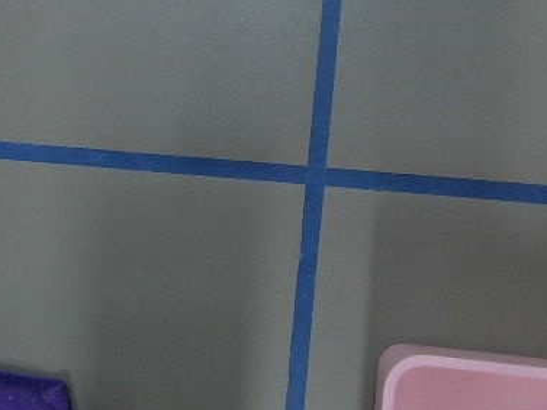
The scene depth at the surface at (314, 203) is 0.362 m.
The range from the camera to the surface at (38, 26) is 0.376 m.
The range from the camera to the surface at (301, 310) is 0.358 m.
The surface at (257, 26) sits 0.369 m from the camera.
Straight-line distance, the surface at (38, 26) to the surface at (360, 338): 0.250 m.
In camera coordinates, the surface at (360, 338) has a depth of 0.356 m.
The scene depth at the surface at (171, 18) is 0.372 m.
